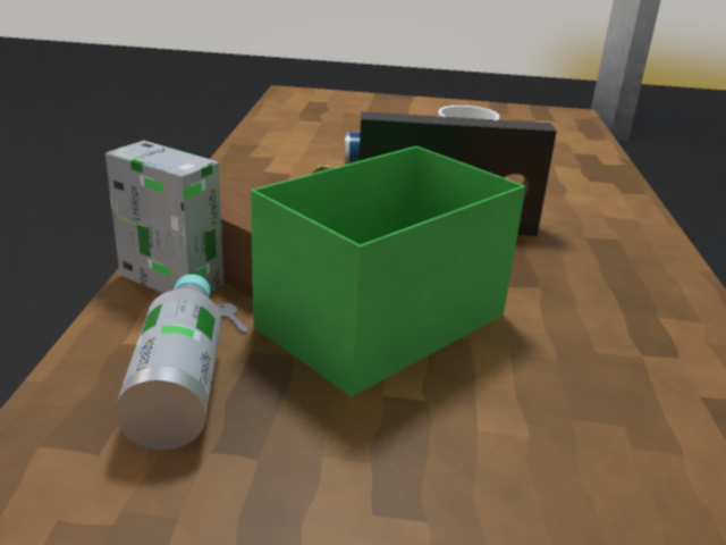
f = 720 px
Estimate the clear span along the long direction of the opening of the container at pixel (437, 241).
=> approx. 0.19 m
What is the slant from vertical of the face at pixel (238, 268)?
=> approx. 0°
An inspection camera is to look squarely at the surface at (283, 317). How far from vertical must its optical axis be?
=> approx. 90°
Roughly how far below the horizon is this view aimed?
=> approx. 28°
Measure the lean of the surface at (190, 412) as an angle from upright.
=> approx. 0°
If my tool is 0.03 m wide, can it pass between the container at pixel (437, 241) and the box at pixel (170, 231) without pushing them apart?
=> yes
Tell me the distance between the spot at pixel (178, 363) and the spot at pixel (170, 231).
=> approx. 0.19 m
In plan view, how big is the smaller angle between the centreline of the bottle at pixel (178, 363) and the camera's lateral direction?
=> approx. 85°
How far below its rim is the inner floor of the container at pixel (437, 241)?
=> approx. 0.13 m
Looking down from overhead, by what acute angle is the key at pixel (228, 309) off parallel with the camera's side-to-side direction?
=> approx. 55°
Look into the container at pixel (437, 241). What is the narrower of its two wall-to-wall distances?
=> approx. 0.12 m
